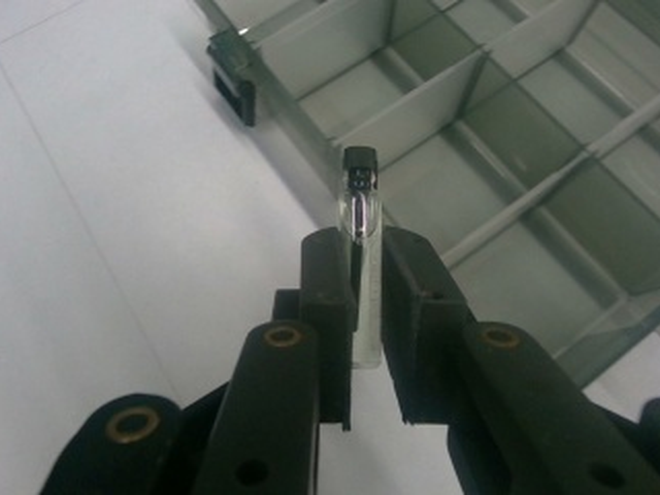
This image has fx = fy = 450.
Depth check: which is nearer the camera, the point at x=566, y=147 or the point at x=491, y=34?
The point at x=566, y=147.
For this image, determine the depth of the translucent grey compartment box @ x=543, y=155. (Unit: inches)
The camera is 6.2 inches from the translucent grey compartment box @ x=543, y=155.
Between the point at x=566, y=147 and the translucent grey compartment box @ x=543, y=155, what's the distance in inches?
Around 0.5 inches, point to point.
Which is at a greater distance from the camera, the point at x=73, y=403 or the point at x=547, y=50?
The point at x=547, y=50 is further away.
